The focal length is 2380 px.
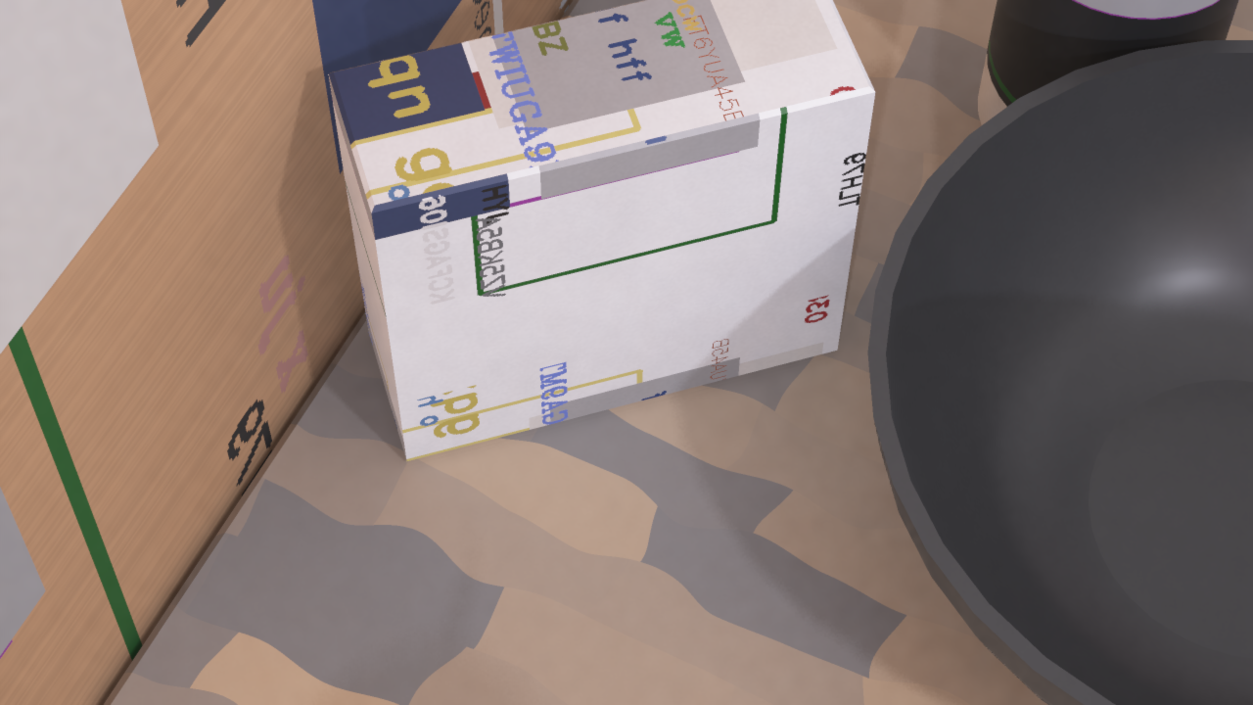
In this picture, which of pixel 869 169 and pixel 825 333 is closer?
pixel 825 333

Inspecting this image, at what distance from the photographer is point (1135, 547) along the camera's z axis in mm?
427

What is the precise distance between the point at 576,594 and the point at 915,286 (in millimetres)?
82

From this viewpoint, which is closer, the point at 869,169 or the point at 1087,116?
the point at 1087,116

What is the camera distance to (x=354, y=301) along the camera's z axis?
459 mm

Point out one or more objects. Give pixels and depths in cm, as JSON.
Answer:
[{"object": "box", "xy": [602, 209], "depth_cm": 39.2}]

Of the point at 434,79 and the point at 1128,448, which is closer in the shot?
the point at 434,79

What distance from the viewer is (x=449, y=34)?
17.77 inches

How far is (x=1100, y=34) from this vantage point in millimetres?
435

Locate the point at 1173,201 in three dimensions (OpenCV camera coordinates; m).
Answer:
(0.103, -0.028, 0.447)

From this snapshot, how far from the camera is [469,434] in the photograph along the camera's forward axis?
438 millimetres

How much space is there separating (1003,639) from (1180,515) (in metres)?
0.078

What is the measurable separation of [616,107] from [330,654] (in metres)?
0.111

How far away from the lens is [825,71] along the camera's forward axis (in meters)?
0.389

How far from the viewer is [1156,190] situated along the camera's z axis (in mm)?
446

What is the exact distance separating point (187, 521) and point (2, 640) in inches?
2.23

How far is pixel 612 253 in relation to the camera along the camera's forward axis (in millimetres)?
404

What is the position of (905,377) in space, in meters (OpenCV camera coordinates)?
(0.048, 0.004, 0.411)
